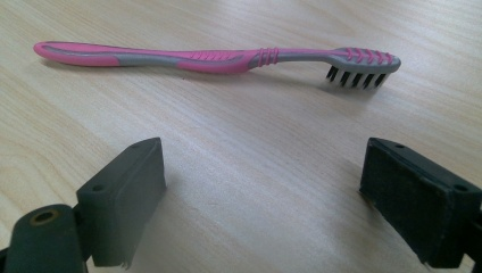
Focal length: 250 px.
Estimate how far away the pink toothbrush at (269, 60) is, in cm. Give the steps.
True size ≈ 18.4 cm
Opposite edges: (41, 42), (396, 71)
Apparent size = √((396 − 41)² + (71 − 42)²) = 356 px
Depth = focal length × true size ÷ apparent size = 250 × 18.4 ÷ 356 = 12.9 cm
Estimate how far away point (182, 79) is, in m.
0.129
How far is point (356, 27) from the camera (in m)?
0.149
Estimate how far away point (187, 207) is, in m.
0.097
